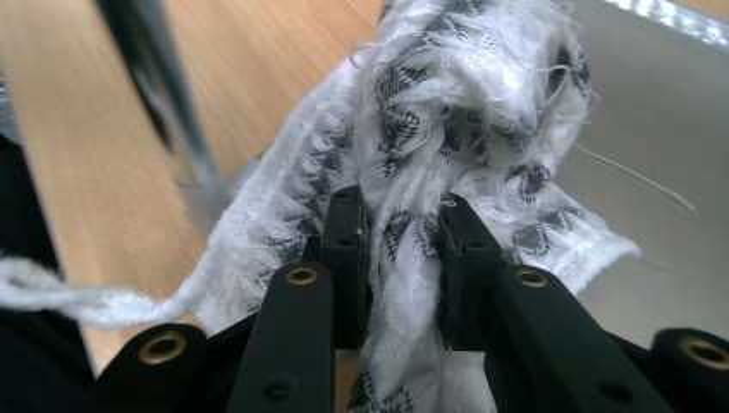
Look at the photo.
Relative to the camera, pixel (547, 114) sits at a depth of 10.0 cm.
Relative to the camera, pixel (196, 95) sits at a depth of 14.3 cm.
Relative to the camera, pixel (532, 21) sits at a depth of 9.5 cm.
